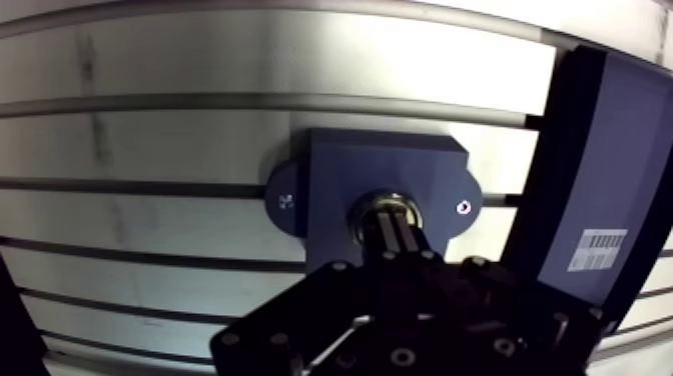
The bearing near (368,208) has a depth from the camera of 17.5cm.
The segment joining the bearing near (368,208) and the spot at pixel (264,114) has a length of 6.8cm.
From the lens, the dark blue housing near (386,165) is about 17.4cm away.
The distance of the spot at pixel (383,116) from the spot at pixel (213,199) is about 10.1cm.
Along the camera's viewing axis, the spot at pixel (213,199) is 20.6cm out.
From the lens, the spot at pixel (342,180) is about 17.6cm away.
